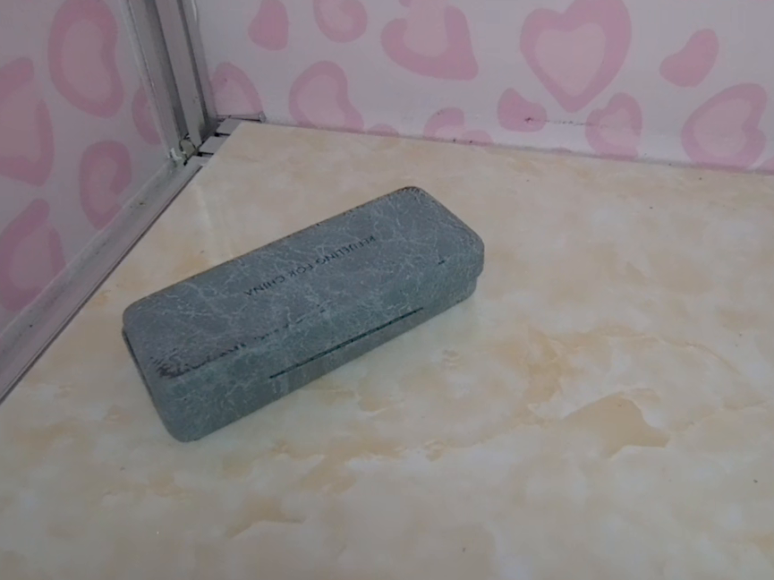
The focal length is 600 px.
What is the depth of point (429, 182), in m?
0.393
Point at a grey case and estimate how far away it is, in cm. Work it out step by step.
Pixel: (263, 323)
Endpoints: (144, 381), (463, 221)
Apparent size = √((463 - 144)² + (381 - 221)²) = 357 px
True size ≈ 15.9 cm
Distance from the camera = focal length × true size / apparent size = 600 × 15.9 / 357 = 26.7 cm
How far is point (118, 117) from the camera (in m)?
0.428
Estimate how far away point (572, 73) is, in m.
0.428
